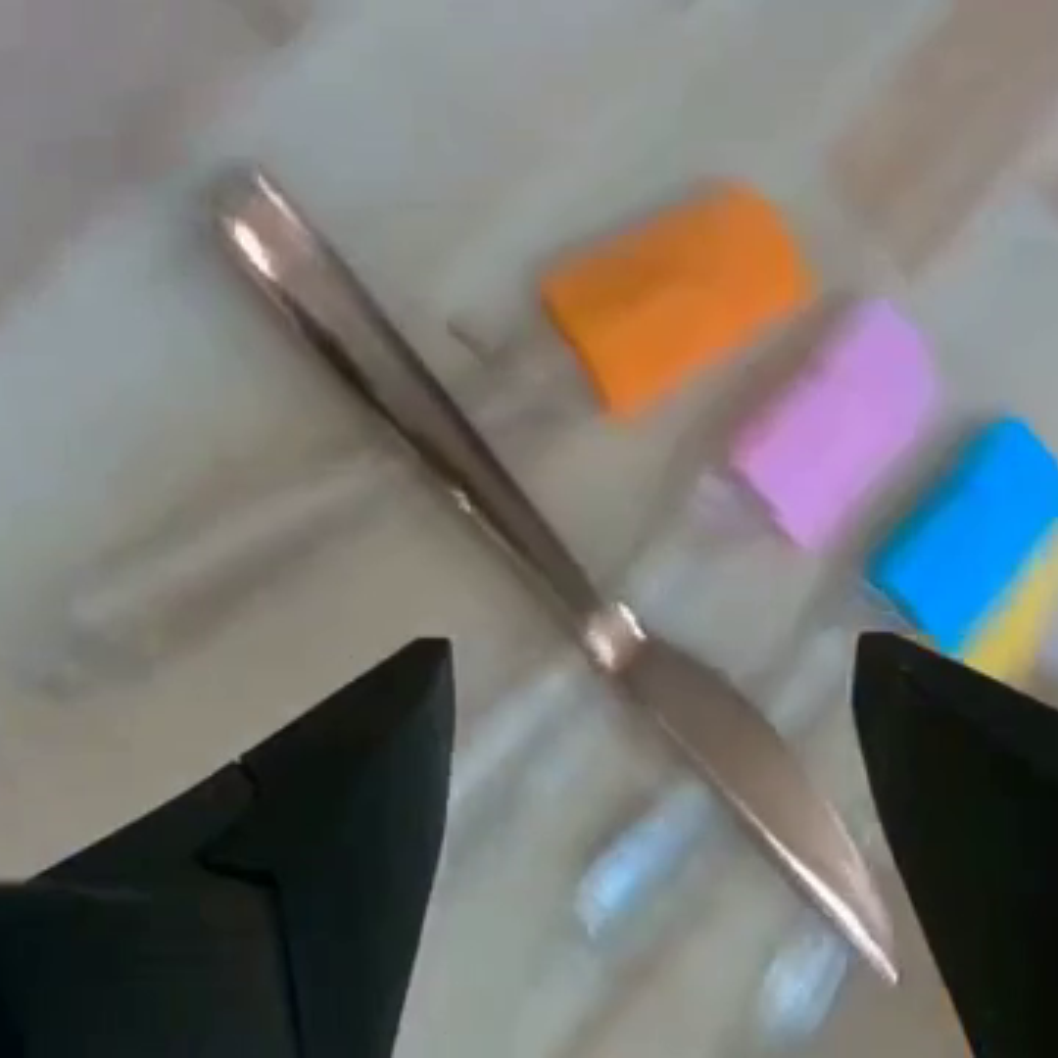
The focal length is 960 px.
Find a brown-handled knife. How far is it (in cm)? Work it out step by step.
Position in the image: (721, 733)
Edge pixels: (221, 187), (890, 922)
Size in the image = sqrt((890 - 221)^2 + (922 - 187)^2) = 994 px
Real size ≈ 22.7 cm
Depth = focal length * real size / size in the image = 960 * 22.7 / 994 = 21.9 cm
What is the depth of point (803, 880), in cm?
23.1
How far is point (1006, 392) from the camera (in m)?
0.251
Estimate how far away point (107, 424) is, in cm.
16.9
